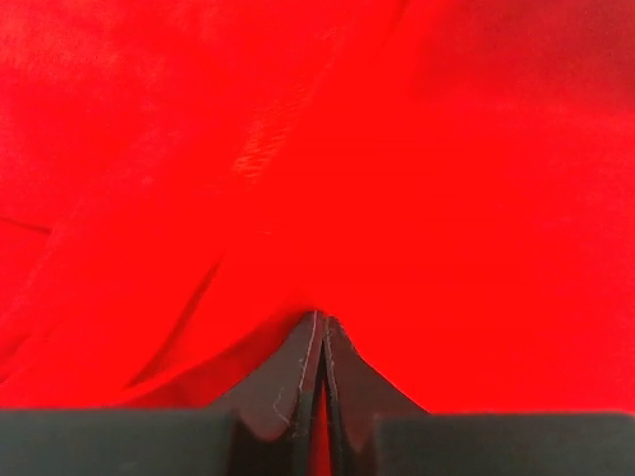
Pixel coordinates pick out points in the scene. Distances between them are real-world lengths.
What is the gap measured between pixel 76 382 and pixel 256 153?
8.2cm

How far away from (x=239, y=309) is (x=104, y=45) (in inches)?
3.69

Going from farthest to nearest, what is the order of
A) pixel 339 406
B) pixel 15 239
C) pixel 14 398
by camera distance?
pixel 15 239 > pixel 14 398 > pixel 339 406

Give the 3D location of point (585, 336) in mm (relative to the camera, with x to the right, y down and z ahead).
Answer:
(87, 32, 159)

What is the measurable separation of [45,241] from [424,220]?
0.118m

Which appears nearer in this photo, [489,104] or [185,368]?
[185,368]

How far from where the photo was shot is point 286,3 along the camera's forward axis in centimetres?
16.3

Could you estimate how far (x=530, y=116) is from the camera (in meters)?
0.167

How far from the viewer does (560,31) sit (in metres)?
0.170

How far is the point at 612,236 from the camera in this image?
0.536 feet

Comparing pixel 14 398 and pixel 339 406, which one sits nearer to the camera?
pixel 339 406

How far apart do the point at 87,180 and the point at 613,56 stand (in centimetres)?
17.8

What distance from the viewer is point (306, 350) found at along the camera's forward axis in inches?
4.36

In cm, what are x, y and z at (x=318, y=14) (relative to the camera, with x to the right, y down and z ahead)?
(0.0, -7.0, 16.1)

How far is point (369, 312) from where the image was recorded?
0.502 ft

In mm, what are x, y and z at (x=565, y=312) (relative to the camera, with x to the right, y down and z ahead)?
(80, 24, 159)

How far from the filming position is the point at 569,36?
170mm

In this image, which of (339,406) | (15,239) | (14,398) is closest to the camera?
(339,406)

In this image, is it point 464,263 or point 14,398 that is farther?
point 464,263

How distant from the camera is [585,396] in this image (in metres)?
0.156

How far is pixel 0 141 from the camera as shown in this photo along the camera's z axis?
15.6 cm

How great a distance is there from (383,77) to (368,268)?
62 millimetres

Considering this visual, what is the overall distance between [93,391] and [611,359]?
15.8cm
